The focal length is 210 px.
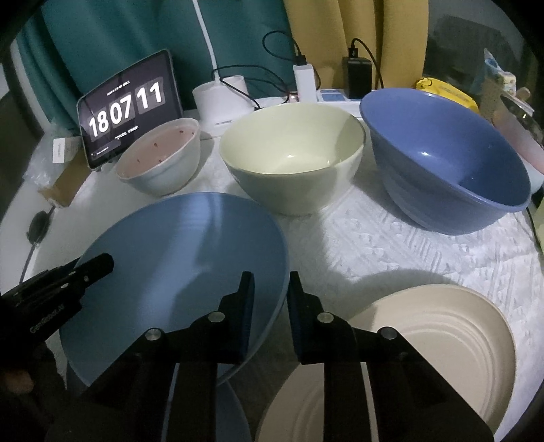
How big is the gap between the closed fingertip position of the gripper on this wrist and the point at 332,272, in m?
0.05

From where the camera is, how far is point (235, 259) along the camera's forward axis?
0.16m

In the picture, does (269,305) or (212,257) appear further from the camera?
(212,257)

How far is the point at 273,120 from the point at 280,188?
10.1cm

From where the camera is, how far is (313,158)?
0.21m

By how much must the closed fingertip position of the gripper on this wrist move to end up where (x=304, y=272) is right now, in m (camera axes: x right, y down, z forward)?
(0.025, 0.001, 0.023)

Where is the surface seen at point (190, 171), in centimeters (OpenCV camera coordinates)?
(-9.2, -5.8, 22.6)

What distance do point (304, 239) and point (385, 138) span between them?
0.328ft

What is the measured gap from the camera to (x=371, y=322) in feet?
0.34

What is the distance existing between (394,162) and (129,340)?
0.24m

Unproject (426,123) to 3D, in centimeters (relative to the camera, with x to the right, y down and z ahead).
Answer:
(16.7, -10.4, 15.7)

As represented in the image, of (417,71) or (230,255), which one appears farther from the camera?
(417,71)

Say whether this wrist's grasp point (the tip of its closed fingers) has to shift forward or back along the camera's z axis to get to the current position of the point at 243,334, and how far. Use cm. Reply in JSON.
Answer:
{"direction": "back", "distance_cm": 5.6}

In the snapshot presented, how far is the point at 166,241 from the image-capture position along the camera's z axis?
0.18 m

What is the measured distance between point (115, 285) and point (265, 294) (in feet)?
0.47

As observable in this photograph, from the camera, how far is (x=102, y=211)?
24.9 cm

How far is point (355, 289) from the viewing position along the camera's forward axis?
0.445 ft

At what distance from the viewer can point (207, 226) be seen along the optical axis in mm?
182

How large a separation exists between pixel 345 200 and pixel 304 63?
0.22 meters

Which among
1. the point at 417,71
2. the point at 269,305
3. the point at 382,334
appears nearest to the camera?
the point at 382,334

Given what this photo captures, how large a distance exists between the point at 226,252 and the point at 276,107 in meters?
0.15

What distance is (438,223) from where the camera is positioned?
0.370 feet

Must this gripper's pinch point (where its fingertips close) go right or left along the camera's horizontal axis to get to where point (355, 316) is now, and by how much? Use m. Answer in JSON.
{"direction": "right", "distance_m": 0.047}

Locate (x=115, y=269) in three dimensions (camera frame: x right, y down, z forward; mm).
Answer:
(-146, 45, 155)

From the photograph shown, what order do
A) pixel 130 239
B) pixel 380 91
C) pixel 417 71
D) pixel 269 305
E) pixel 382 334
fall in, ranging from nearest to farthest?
1. pixel 382 334
2. pixel 269 305
3. pixel 380 91
4. pixel 130 239
5. pixel 417 71

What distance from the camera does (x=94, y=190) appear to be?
0.972 ft
